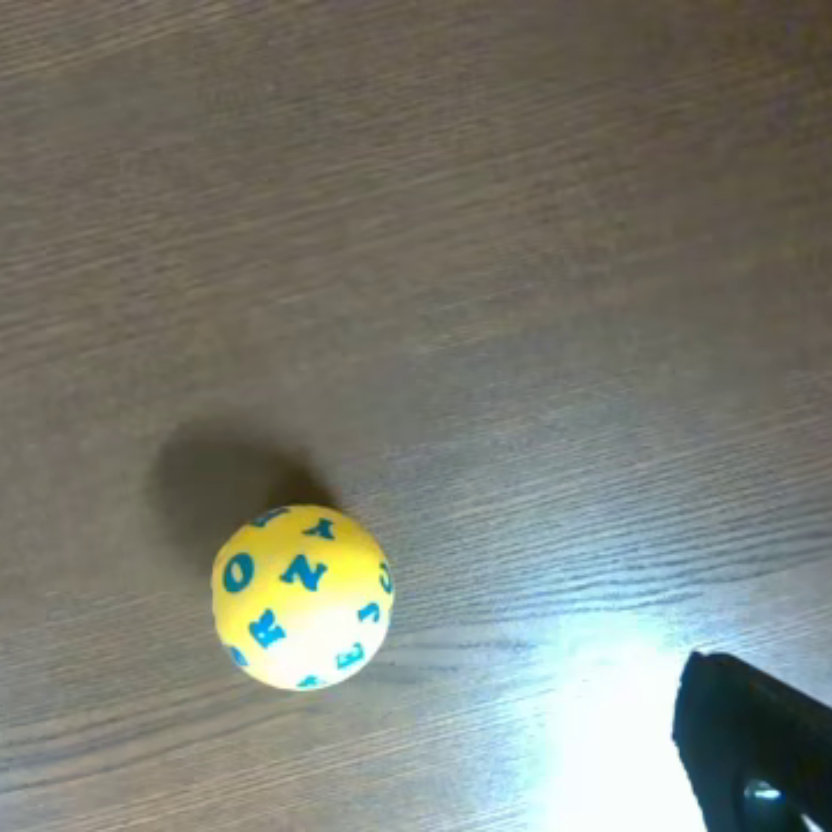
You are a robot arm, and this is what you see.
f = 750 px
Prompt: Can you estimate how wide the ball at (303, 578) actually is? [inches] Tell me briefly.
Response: A grasp on the ball at (303, 578) requires a jaw opening of about 2.4in.

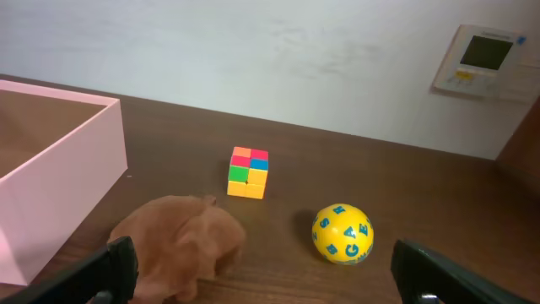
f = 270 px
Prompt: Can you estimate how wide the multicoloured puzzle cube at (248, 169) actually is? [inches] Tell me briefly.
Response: A grasp on the multicoloured puzzle cube at (248, 169) requires a jaw opening of about 1.9in.

